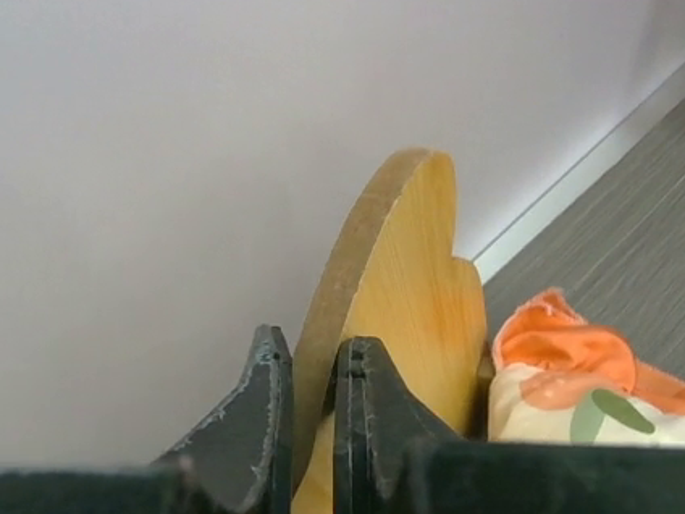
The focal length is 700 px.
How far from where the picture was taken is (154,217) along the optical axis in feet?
0.911

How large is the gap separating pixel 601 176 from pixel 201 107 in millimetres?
314

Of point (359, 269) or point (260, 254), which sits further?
point (260, 254)

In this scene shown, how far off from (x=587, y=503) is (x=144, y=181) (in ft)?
0.824

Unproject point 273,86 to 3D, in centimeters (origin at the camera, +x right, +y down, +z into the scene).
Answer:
(-2.8, -6.9, 28.1)

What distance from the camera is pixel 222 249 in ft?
1.023

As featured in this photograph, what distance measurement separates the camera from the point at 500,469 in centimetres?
3.4

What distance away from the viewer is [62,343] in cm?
28.2

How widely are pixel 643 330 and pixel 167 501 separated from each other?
1.348 feet

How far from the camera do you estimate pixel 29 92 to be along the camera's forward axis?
0.220m

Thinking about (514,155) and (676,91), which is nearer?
(514,155)

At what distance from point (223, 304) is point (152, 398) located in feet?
0.187

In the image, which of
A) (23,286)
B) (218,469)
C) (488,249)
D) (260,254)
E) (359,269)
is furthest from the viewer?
(488,249)

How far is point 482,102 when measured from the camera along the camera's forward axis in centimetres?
37.7

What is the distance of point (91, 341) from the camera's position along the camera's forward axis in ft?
0.957

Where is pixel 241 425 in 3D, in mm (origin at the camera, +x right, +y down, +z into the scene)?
(-13, 23, 93)

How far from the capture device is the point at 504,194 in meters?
0.445

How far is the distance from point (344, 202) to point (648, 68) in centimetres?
26.6

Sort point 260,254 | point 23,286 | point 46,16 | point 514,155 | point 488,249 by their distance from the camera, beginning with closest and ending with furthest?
1. point 46,16
2. point 23,286
3. point 260,254
4. point 514,155
5. point 488,249

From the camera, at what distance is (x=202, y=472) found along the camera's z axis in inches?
3.03

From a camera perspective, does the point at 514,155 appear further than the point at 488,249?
No

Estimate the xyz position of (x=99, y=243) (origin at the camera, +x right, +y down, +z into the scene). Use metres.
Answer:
(-0.093, -0.005, 0.267)

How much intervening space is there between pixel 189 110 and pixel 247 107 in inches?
1.01
